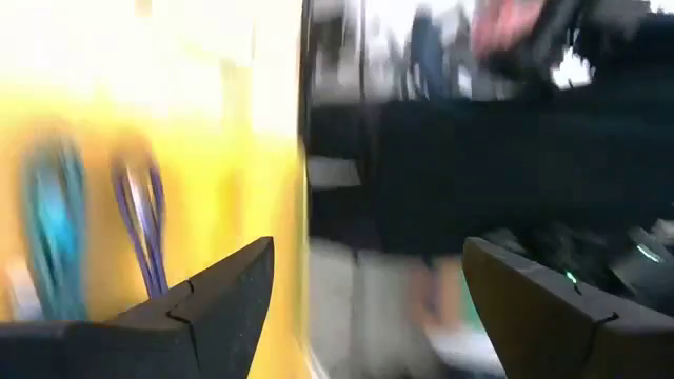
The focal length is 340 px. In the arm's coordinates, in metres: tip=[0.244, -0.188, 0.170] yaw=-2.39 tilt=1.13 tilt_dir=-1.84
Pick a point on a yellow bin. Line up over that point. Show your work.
Yellow bin: pixel (170, 70)
Spot straight below the gripper: (105, 248)
Gap right in the picture ≈ 0.025 m
Gap up in the picture ≈ 0.115 m
Picture right, in the arm's axes = (cos(yaw), sin(yaw)) = (cos(-2.39), sin(-2.39)) = (-0.731, -0.683)
Picture up, in the arm's axes = (-sin(yaw), cos(yaw)) = (0.683, -0.731)
Move = gap right × picture right + gap up × picture up = 0.025 × (-0.731, -0.683) + 0.115 × (0.683, -0.731) = (0.060, -0.101) m
New position = tip + move = (0.244, -0.188) + (0.060, -0.101) = (0.304, -0.289) m
Length of the move = √(0.060² + (-0.101)²) = 0.117 m
Lined up to begin with (within 0.02 m)? 0.117 ≥ 0.02, so no
